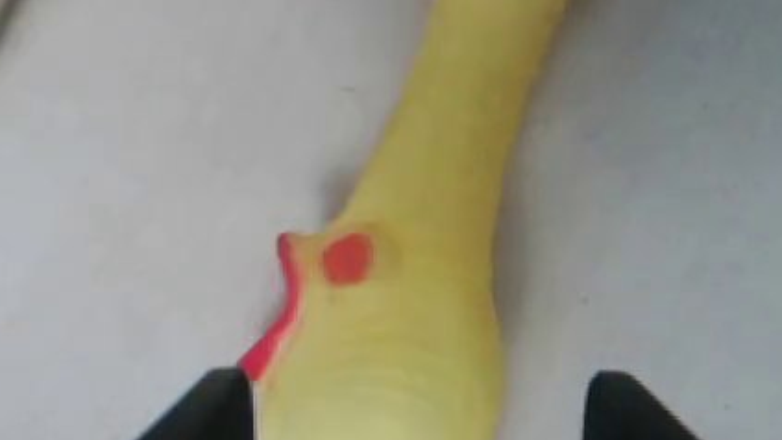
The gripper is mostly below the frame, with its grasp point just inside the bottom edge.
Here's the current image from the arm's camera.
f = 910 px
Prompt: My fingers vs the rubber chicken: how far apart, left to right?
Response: left: 8 millimeters

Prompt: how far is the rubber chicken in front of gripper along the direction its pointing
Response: approx. 47 millimeters

